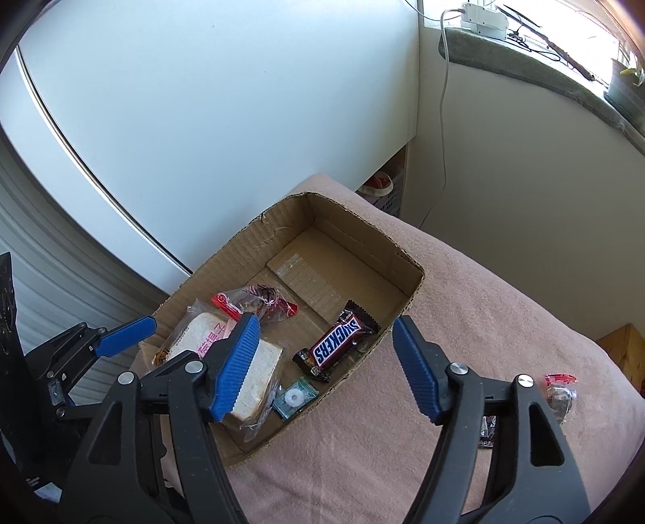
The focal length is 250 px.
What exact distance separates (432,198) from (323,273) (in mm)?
564

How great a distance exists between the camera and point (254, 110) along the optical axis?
0.799 ft

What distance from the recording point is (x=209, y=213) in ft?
0.906

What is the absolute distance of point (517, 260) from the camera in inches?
22.43

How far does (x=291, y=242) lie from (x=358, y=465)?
0.260 metres

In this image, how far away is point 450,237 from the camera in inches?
28.93

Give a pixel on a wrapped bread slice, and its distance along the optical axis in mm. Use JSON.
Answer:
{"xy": [254, 375], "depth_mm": 190}

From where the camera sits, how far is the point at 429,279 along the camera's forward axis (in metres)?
0.254

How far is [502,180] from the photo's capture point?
1.529 ft

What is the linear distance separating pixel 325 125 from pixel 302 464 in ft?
1.412

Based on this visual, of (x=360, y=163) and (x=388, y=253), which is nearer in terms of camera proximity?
(x=388, y=253)

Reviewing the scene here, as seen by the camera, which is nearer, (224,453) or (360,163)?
(224,453)

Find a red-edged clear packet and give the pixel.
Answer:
(258, 302)

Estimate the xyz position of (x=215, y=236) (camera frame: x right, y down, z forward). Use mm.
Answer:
(-141, -25, 302)

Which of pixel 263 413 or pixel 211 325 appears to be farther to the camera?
pixel 211 325

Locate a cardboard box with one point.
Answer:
(407, 298)

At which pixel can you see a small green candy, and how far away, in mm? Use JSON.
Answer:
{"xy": [294, 399], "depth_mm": 204}

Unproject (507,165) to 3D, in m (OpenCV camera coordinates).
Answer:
(0.425, -0.206, 0.431)

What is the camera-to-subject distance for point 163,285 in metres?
0.259

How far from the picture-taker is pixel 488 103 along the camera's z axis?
0.367 metres

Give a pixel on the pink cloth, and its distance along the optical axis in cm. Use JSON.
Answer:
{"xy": [484, 323], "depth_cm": 21.5}

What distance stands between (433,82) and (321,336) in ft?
1.881
